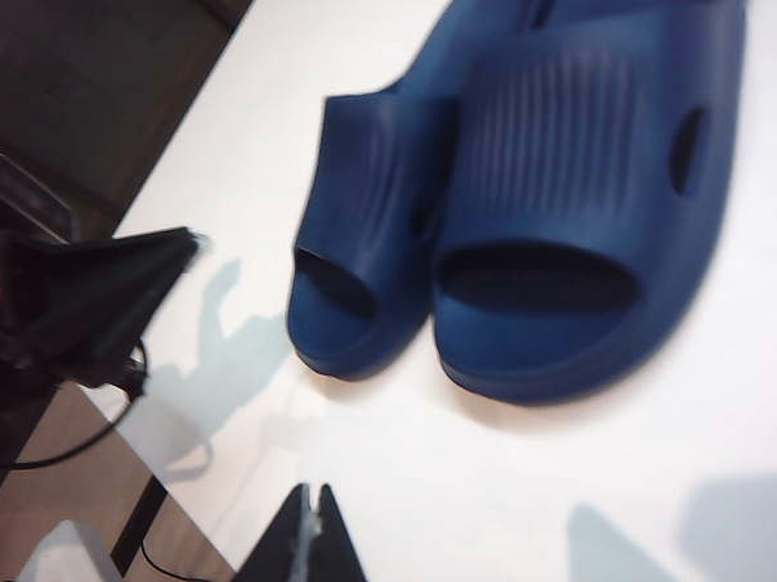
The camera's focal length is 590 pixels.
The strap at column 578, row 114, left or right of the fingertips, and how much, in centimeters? 8.5cm right.
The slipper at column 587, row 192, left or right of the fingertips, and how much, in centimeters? 8.7cm right.
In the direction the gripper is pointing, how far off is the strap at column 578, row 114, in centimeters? Approximately 16.1cm.
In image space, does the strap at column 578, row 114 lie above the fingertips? Yes.
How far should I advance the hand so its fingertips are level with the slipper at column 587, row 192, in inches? Approximately 5.6in.
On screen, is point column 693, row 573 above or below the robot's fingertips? Below.
